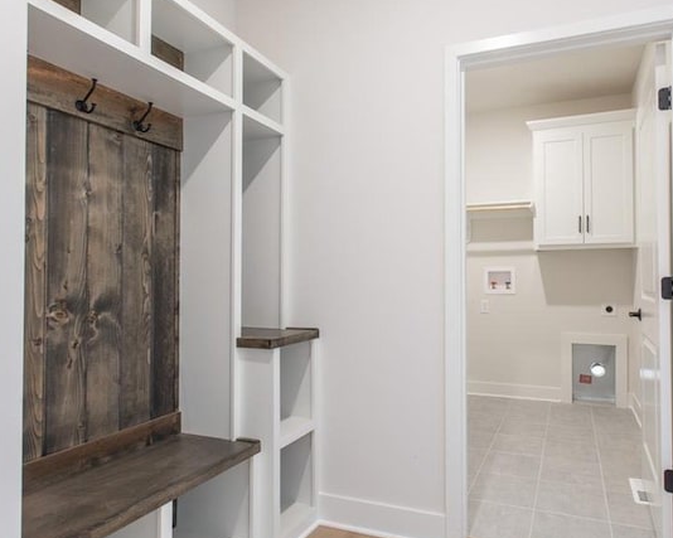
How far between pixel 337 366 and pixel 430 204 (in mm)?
850

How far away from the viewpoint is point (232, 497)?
200 cm

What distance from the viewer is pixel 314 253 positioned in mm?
2342

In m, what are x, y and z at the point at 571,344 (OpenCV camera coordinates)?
(2.14, 0.69, 4.42)

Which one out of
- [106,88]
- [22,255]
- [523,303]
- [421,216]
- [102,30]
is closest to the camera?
[22,255]

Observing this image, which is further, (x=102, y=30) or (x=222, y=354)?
(x=222, y=354)

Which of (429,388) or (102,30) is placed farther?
(429,388)

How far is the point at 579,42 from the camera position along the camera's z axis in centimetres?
193

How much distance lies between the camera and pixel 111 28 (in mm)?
1663

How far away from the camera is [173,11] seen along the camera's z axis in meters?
1.79

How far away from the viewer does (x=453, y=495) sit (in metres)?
2.04

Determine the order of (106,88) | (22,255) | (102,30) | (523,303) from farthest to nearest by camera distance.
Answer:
(523,303)
(106,88)
(102,30)
(22,255)

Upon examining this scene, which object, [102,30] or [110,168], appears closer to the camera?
[102,30]

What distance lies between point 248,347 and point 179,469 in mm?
517

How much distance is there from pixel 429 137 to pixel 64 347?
1618 millimetres

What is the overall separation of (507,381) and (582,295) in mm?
1062

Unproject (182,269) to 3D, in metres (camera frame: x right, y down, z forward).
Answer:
(-0.67, 0.00, 2.15)

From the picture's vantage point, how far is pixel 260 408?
199cm

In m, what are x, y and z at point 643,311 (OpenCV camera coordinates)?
(1.67, 0.23, 2.64)

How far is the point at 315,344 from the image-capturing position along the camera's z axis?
2.31 meters

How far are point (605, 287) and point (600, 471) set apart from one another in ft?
6.43

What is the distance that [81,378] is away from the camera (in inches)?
67.5

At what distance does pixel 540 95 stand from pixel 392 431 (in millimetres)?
3499
